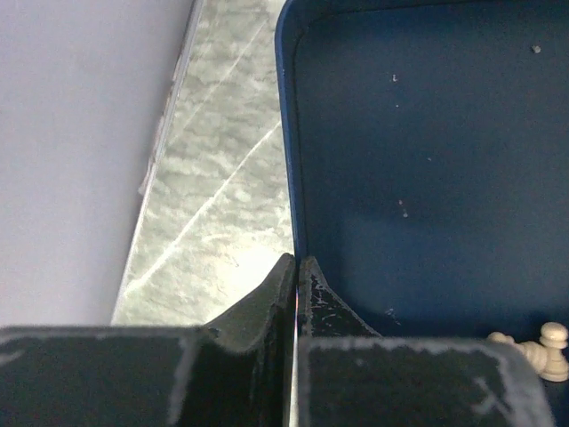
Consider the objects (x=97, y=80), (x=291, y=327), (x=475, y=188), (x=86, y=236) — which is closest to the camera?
(x=291, y=327)

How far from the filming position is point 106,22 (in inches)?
7.67

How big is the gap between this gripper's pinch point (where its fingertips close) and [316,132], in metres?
0.07

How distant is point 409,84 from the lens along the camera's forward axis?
172mm

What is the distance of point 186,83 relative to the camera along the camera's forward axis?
8.79 inches

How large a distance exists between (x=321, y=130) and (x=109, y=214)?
0.15 metres

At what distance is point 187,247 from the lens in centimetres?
24.8

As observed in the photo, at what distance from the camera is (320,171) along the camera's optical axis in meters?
0.19

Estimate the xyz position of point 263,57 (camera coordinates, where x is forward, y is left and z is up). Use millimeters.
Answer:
(208, 11, 84)

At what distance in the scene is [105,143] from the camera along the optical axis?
228mm

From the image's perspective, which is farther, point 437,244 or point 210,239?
point 210,239

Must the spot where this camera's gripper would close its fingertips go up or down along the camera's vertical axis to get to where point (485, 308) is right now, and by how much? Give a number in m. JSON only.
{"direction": "down", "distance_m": 0.031}

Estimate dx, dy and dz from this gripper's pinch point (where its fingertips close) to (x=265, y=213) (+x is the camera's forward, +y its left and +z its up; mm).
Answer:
(80, 17, 19)

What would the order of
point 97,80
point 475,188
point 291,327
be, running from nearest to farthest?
point 291,327 < point 475,188 < point 97,80

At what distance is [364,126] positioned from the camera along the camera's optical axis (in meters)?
0.18

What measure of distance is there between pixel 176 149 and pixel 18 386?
212 millimetres

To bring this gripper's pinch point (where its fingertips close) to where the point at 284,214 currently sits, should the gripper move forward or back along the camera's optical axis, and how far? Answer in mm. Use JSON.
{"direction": "forward", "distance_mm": 77}

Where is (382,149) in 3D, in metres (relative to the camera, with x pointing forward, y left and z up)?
(0.181, -0.047, 0.031)

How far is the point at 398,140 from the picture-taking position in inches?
7.05

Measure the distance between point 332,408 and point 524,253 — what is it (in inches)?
7.54

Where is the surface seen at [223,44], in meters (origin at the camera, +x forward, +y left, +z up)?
(0.213, 0.033, 0.092)

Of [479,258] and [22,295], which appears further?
[22,295]

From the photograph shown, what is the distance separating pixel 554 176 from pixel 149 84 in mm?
229

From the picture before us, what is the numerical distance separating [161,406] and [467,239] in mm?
184

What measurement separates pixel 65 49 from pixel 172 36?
0.233 ft

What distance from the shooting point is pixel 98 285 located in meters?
0.27
